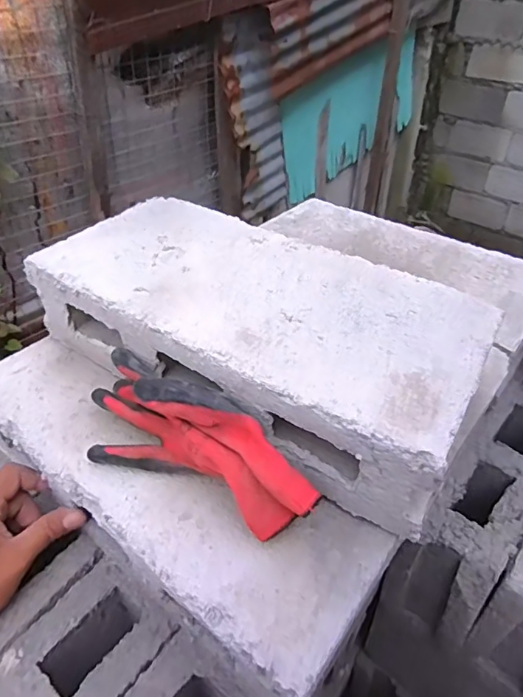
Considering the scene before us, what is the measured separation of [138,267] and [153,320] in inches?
3.24

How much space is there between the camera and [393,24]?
220.4cm

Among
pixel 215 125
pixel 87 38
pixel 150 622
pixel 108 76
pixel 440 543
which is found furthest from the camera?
pixel 215 125

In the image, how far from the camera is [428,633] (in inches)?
23.18

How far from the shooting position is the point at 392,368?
1.191 feet

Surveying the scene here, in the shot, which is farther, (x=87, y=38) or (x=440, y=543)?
(x=87, y=38)

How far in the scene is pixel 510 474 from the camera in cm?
52.3

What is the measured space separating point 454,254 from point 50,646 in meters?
0.623

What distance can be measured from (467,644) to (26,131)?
1590 millimetres

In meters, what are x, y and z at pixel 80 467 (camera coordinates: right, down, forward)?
(-0.149, 0.098, 0.408)

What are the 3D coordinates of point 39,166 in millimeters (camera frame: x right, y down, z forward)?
(-685, -563, 1521)

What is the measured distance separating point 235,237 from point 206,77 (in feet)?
5.113

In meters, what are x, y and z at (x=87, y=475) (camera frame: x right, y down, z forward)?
(-0.142, 0.103, 0.404)

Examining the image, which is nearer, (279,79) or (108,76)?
(108,76)

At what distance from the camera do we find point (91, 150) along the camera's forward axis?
1602 mm

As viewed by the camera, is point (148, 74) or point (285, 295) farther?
point (148, 74)

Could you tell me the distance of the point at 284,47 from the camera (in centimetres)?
181.9

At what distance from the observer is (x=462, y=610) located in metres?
0.493

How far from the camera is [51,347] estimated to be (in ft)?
1.689

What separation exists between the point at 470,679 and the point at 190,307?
540 mm

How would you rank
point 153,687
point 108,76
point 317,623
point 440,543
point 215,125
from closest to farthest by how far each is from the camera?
point 317,623
point 153,687
point 440,543
point 108,76
point 215,125

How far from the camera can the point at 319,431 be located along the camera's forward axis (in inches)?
13.64

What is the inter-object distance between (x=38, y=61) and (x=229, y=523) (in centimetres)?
146.7
